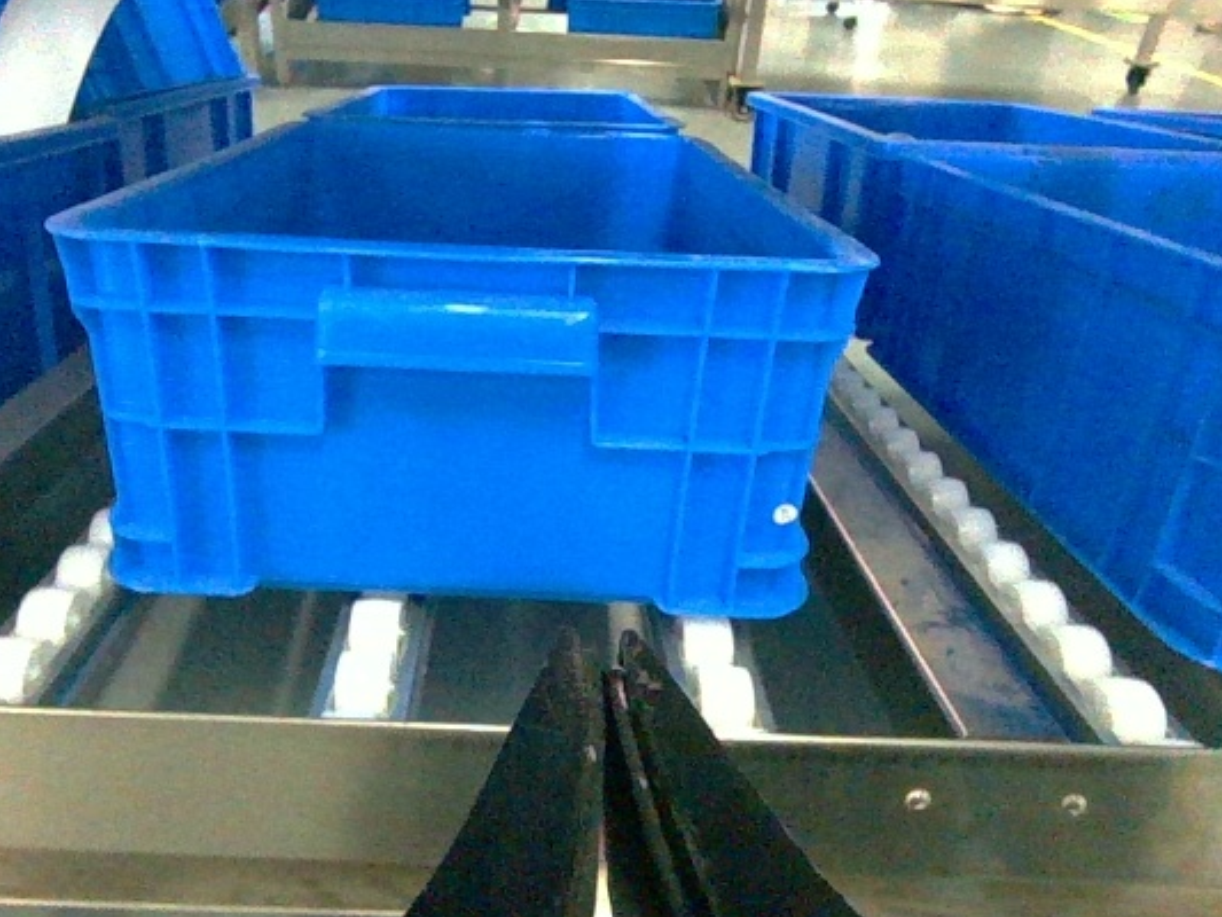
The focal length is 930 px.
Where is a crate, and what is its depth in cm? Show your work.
Position in the image: (464, 377)
Edge pixels: (88, 331), (832, 363)
Span in the image = sqrt((832 - 88)^2 + (363 - 331)^2) = 745 px
Actual span: about 29.1 cm
Distance from the camera = focal length * actual span / span in the image = 930 * 29.1 / 745 = 36.3 cm
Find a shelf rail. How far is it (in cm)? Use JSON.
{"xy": [120, 778], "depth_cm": 32.3}
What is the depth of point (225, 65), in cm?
103.4
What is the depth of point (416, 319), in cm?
33.5
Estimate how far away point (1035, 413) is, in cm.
51.2
